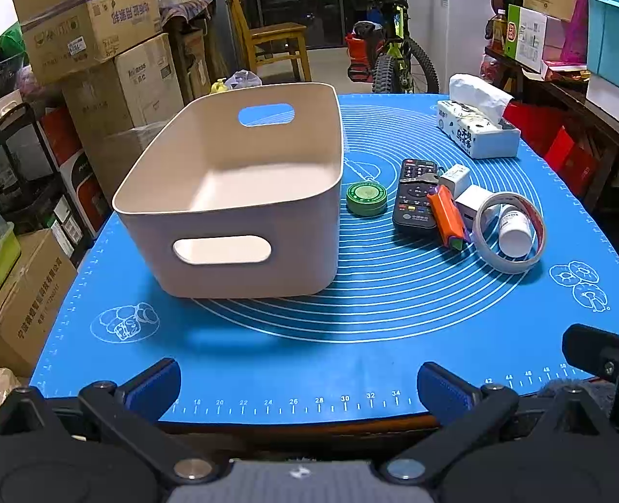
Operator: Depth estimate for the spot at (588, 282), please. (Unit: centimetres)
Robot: about 31.4 cm
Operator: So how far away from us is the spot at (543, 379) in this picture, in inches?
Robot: about 9.7 in
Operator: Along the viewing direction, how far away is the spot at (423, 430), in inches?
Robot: about 9.7 in
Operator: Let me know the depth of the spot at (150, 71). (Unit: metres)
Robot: about 1.062 m
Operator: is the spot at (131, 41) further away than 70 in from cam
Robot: no
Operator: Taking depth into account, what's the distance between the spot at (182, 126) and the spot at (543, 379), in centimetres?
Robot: about 49.8 cm
